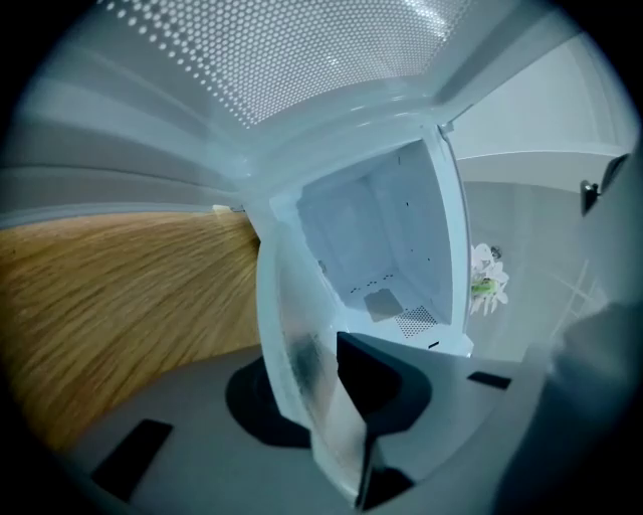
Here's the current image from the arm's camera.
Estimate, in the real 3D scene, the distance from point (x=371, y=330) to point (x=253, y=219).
Approximately 0.278 meters
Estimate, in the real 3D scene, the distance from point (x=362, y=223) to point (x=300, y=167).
Approximately 0.296 meters
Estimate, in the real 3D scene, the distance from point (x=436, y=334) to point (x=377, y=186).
Approximately 0.321 meters
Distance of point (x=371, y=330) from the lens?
Approximately 0.276 meters
